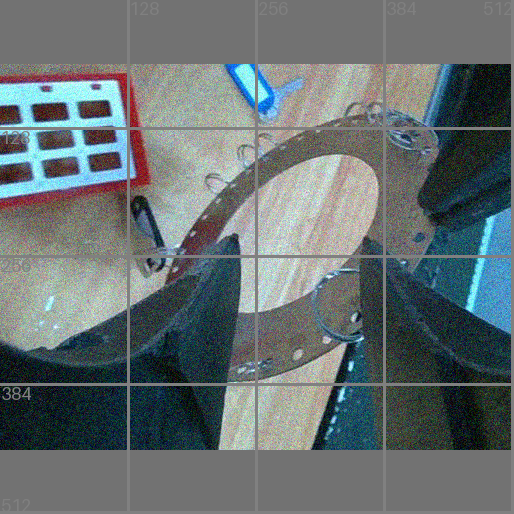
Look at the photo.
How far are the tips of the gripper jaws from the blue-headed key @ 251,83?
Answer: roughly 22.6 cm
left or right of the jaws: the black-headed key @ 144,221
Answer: From what I can see, left.
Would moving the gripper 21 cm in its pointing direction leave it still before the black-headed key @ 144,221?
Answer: No.
